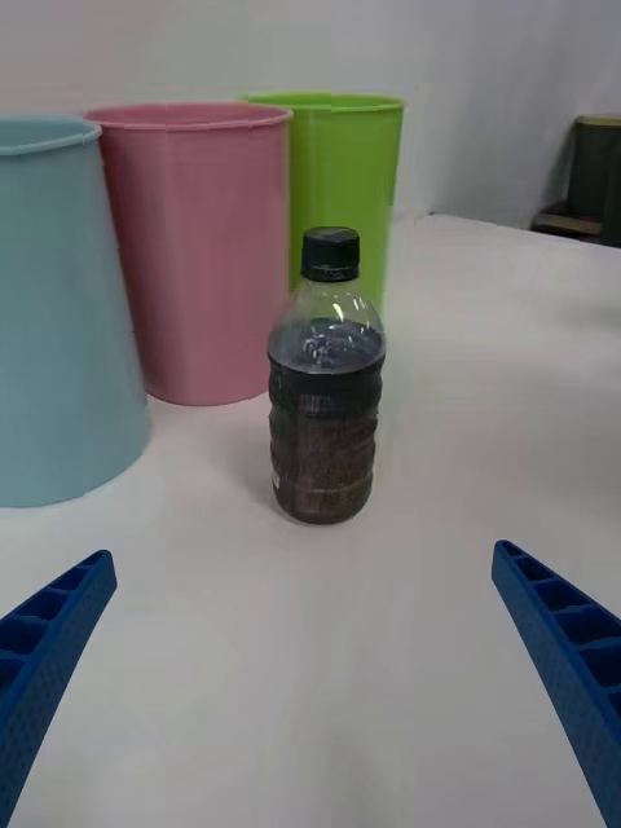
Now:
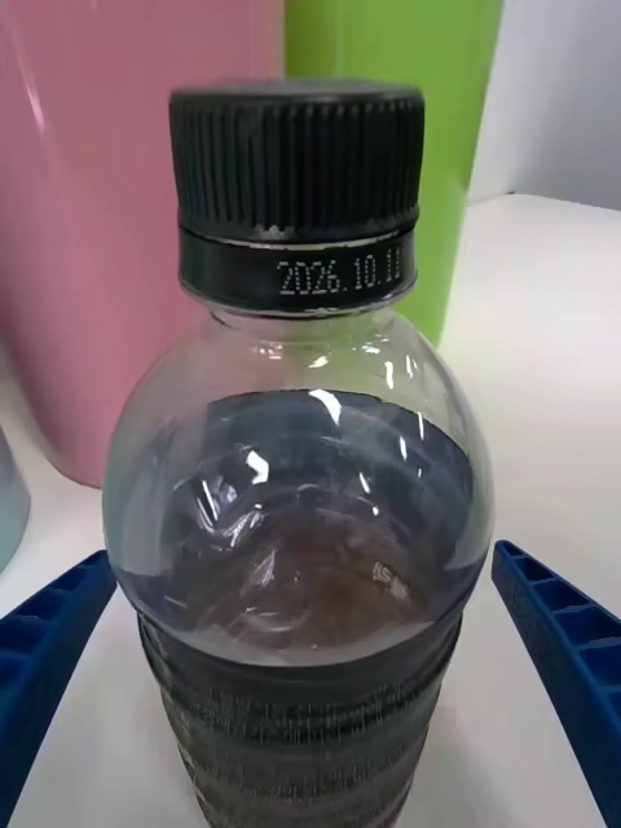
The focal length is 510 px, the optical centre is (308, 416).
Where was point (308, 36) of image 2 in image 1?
[297, 149]
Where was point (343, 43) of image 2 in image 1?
[316, 153]
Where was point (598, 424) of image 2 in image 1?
[471, 360]
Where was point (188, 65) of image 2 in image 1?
[256, 185]
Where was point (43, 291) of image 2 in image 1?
[178, 288]
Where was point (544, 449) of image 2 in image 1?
[439, 373]
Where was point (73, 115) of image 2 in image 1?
[207, 208]
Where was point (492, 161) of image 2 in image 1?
[415, 190]
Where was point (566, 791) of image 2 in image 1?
[435, 492]
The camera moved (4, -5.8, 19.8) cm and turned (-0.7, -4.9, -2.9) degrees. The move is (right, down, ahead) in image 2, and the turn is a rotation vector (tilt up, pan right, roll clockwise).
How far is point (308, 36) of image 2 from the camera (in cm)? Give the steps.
Match in image 1: (297, 149)
Lens distortion: small
With the camera's turn undone = (297, 149) rotated by (0.7, 4.9, 2.9) degrees = (355, 141)
Disparity in y = 141 - 36 = 105 px
Pixels from centre = 141 - 416 = -275 px
Depth = (focal length * move down - pixels from centre * move ahead) / disparity = (510 * (-5.8) - (-275) * 19.8) / 105 = (-2958 - (-5445)) / 105 = 2487 / 105 = 23.7 cm
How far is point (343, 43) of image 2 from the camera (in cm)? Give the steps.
Match in image 1: (316, 153)
Lens distortion: small
With the camera's turn undone = (316, 153) rotated by (0.7, 4.9, 2.9) degrees = (374, 145)
Disparity in y = 145 - 43 = 102 px
Pixels from centre = 145 - 416 = -271 px
Depth = (focal length * move down - pixels from centre * move ahead) / disparity = (510 * (-5.8) - (-271) * 19.8) / 102 = (-2958 - (-5365.8)) / 102 = 2407.8 / 102 = 23.6 cm
